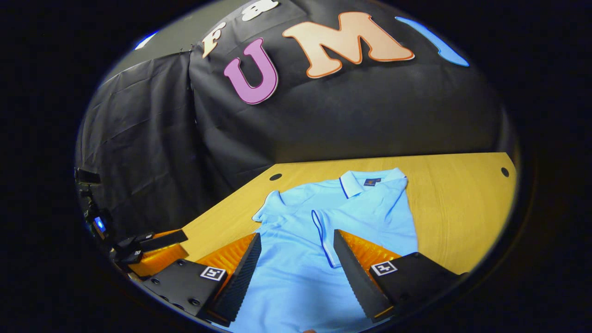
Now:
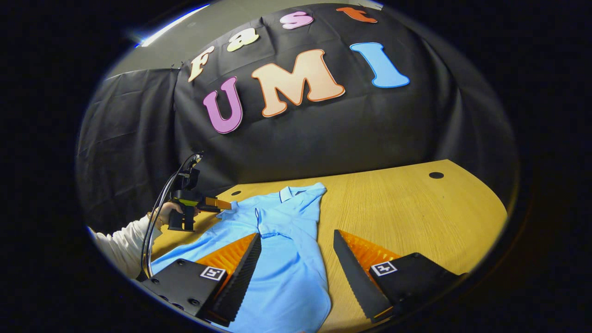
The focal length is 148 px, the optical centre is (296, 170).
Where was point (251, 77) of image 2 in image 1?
[282, 36]
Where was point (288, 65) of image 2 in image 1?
[331, 23]
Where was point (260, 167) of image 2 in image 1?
[308, 144]
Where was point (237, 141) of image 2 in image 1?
[273, 111]
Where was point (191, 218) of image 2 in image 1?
moved
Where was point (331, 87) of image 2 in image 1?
[396, 48]
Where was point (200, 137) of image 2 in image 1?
[225, 113]
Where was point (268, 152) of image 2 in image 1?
[319, 124]
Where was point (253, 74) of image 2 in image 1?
[285, 33]
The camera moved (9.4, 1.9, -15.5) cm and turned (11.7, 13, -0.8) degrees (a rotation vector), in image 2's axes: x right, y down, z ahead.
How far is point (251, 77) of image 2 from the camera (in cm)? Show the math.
In image 1: (282, 36)
Lens distortion: too large to triangulate
Estimated depth ≈ 55.7 cm
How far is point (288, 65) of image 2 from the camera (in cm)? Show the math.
In image 1: (331, 23)
Lens distortion: too large to triangulate
Estimated depth ≈ 49.9 cm
